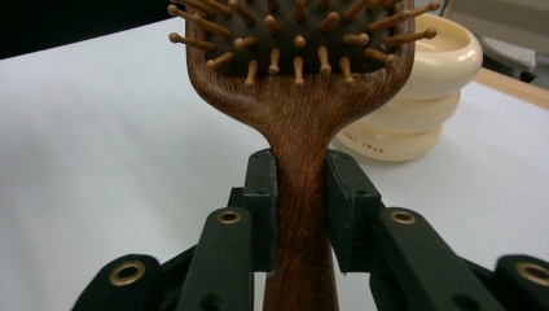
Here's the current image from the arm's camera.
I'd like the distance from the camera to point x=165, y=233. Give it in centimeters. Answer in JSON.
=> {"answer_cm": 19.9}
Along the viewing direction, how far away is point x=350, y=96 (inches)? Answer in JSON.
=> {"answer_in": 3.4}
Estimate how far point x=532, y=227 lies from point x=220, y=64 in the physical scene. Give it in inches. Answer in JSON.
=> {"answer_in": 10.0}
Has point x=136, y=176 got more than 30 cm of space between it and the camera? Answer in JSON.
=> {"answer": false}
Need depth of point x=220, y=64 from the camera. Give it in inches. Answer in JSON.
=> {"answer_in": 3.3}
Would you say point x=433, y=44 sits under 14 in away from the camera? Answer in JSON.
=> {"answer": true}
